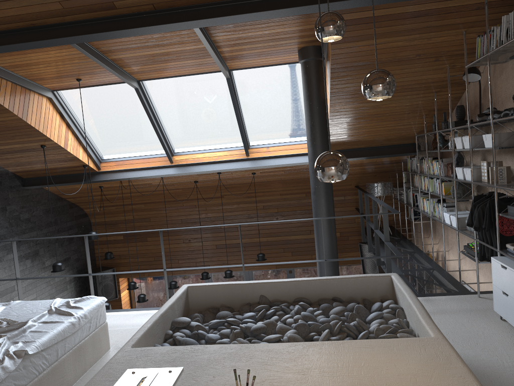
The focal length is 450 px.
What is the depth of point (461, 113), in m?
5.107
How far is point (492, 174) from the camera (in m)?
4.117
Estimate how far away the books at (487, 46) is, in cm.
417.7
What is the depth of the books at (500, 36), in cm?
379.9
